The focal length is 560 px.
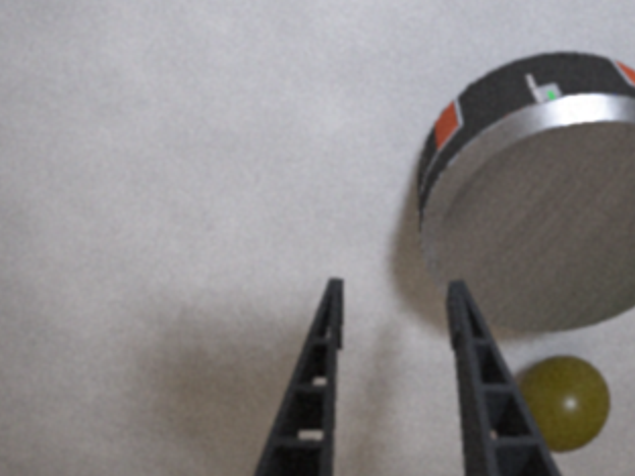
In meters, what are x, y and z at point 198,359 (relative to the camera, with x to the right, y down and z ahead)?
(-0.055, 0.056, 0.253)

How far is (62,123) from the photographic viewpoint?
0.570 feet

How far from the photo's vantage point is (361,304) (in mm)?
216

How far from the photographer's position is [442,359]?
0.771 ft

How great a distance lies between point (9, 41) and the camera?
0.507 ft

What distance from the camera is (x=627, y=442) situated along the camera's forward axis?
28.1 cm

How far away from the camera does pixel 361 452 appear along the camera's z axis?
0.30m

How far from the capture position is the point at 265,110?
6.45 inches

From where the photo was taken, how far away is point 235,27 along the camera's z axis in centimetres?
14.7
